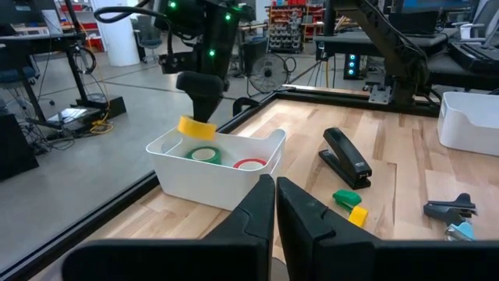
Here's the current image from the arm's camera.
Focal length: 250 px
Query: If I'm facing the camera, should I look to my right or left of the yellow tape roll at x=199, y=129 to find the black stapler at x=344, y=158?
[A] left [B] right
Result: A
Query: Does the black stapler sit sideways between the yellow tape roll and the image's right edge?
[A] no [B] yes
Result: B
